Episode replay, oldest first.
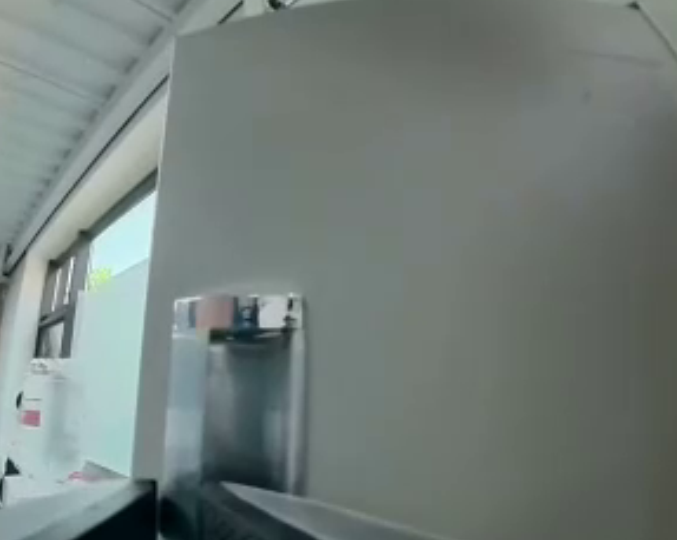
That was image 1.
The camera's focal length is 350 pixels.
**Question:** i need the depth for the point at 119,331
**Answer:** Looks like 1.83 m.

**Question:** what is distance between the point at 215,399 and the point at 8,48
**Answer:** The distance is about 2.31 m.

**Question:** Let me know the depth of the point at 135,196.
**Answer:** About 2.15 m from the camera.

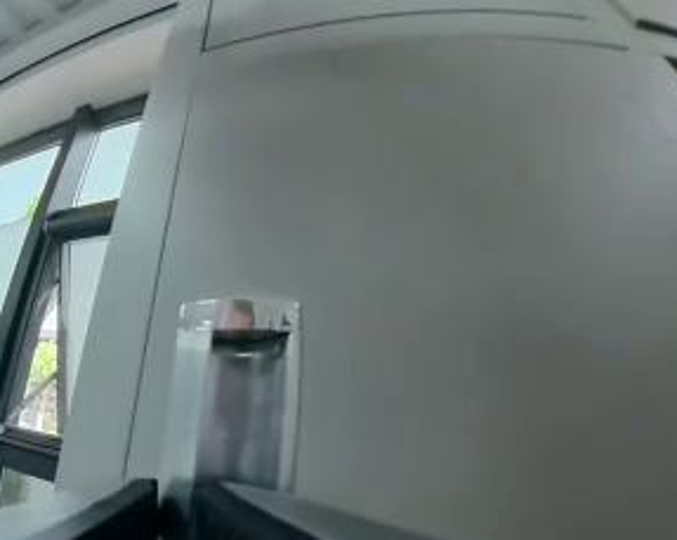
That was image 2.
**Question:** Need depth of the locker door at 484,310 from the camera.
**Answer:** I'd estimate 0.12 m.

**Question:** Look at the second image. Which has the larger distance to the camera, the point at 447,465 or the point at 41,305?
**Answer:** Probably the point at 41,305.

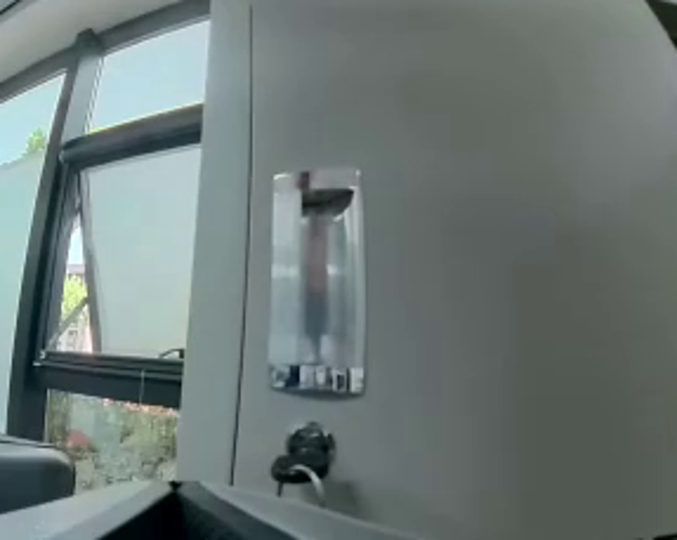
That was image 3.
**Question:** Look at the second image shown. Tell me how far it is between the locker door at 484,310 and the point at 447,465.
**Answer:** 0.05 m or so.

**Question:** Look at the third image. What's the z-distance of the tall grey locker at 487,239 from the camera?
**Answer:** I'd say 0.17 m.

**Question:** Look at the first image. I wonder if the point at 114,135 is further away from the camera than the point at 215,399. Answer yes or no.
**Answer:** yes

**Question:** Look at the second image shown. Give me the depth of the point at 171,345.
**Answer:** The point at 171,345 sits about 0.11 m away.

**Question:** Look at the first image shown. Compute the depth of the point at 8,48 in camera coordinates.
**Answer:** It's about 1.19 m away.

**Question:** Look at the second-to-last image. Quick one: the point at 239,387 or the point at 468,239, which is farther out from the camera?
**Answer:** The point at 468,239, by depth.

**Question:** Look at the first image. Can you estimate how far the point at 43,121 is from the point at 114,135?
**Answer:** Close to 0.59 m.

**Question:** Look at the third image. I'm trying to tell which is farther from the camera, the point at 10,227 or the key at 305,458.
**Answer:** The point at 10,227.

